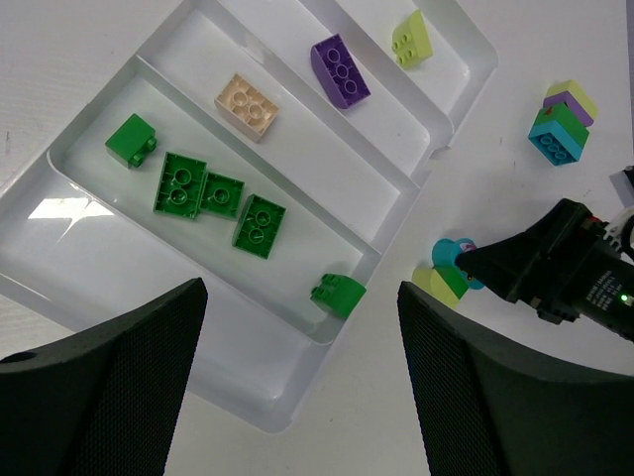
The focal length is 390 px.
Question: in the frame, does the yellow-green brick located at column 410, row 38 sit left or right of the tray located at column 248, row 417?
Answer: right

Question: State whether the peach brick located at column 248, row 105 lies to the right or left of the yellow-green brick located at column 410, row 38 as seen in the image.
Answer: left

Question: Relative to the photo, should the tray located at column 248, row 417 be pushed down or up so it arrives at the purple brick located at column 339, row 70?
Answer: up

Question: If the gripper moves 30 in forward, will its fingertips overshoot the yellow-green brick located at column 410, row 38? Write 1 for yes and 0 for no.
Answer: 1

Question: So, are my fingers currently right of the purple brick located at column 339, row 70? Write 1 for yes and 0 for no.
Answer: 0

